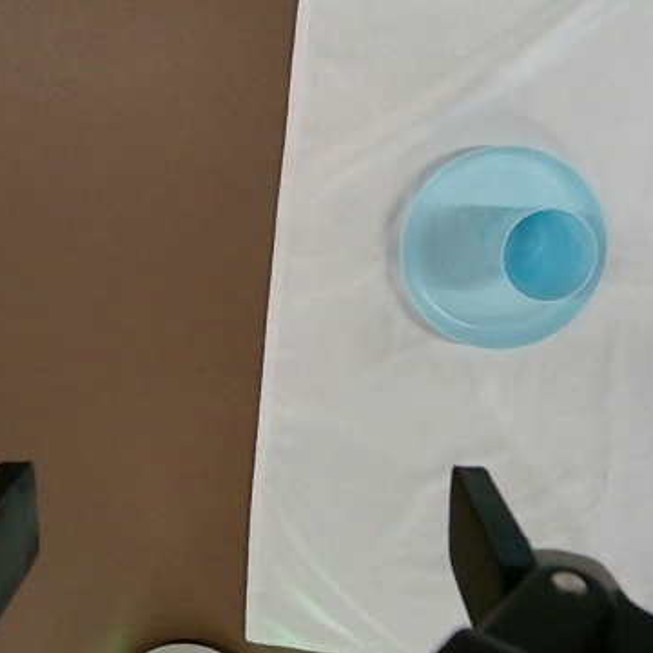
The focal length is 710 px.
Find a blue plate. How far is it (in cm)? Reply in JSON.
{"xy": [485, 176], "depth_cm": 62.9}
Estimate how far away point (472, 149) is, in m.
0.627
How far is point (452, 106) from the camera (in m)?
0.622
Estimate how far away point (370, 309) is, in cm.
65.2
